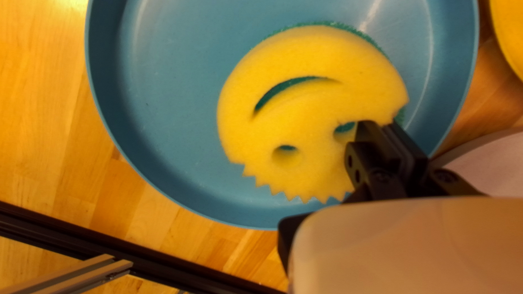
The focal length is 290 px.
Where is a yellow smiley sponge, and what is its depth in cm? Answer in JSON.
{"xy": [315, 82], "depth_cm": 13.9}
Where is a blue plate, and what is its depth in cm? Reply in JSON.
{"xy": [167, 46], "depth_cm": 19.9}
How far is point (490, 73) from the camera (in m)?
0.21
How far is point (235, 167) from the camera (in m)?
0.25
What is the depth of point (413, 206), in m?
0.08
